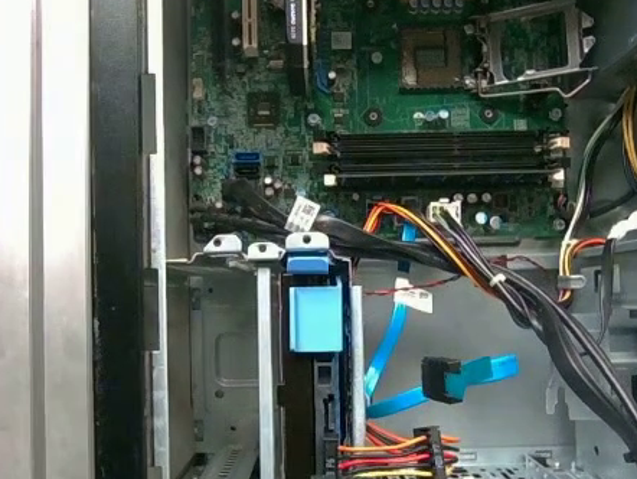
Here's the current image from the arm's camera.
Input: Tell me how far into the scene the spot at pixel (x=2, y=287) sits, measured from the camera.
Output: 15.2 in
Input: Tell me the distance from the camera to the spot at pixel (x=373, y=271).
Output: 12.9 in
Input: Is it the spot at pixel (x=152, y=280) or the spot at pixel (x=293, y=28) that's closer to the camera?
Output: The spot at pixel (x=152, y=280)
